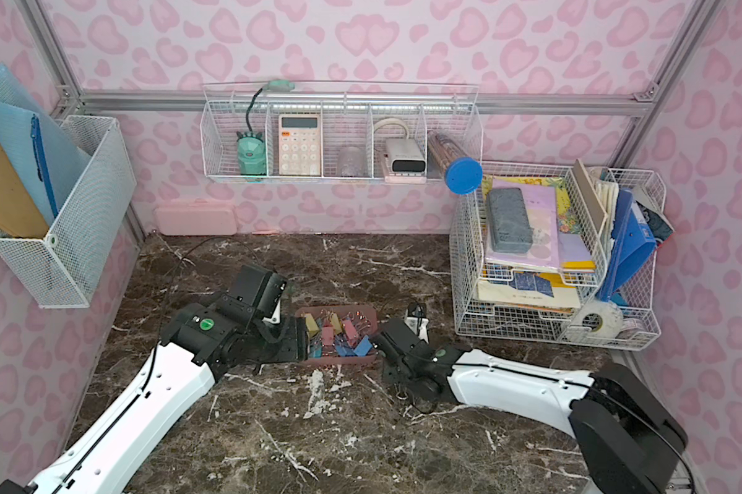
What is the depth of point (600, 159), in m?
1.094
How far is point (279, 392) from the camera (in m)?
0.950
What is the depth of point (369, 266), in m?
1.161
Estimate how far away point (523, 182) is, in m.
1.041
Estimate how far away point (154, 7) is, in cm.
84.7
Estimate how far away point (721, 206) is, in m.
0.843
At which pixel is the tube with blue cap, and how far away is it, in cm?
(463, 175), 84.5 cm
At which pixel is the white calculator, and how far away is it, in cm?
(299, 135), 96.6 cm
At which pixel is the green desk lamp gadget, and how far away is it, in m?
(252, 146), 0.920 m
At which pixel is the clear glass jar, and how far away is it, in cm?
(351, 161), 97.0 cm
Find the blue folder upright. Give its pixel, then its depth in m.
(632, 242), 0.921 m
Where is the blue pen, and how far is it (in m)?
(38, 140), 0.662 m
